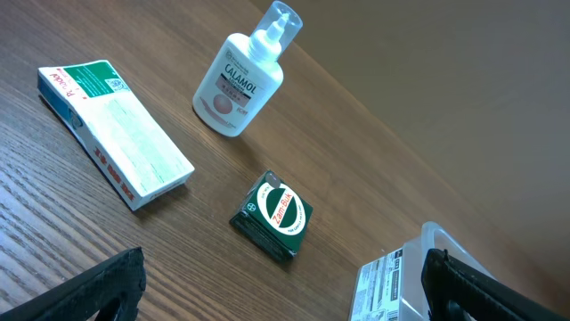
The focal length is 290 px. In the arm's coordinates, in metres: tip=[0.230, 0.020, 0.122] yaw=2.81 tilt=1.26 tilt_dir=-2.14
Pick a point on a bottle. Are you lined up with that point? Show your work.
Bottle: pixel (242, 80)
Going straight down, the gripper lands: below the image
Gap right in the image ≈ -0.001 m
Gap up in the image ≈ 0.189 m
Image right, in the arm's axes = (cos(yaw), sin(yaw)) = (cos(2.81), sin(2.81)) = (-0.946, 0.326)
Image up, in the arm's axes = (-sin(yaw), cos(yaw)) = (-0.326, -0.946)
Move = gap right × image right + gap up × image up = -0.001 × (-0.946, 0.326) + 0.189 × (-0.326, -0.946) = (-0.061, -0.179) m
Target = tip + move = (0.230, 0.020) + (-0.061, -0.179) = (0.169, -0.159) m
Distance to move = √((-0.061)² + (-0.179)²) = 0.189 m
Lined up (within 0.02 m)? 0.189 ≥ 0.02, so no
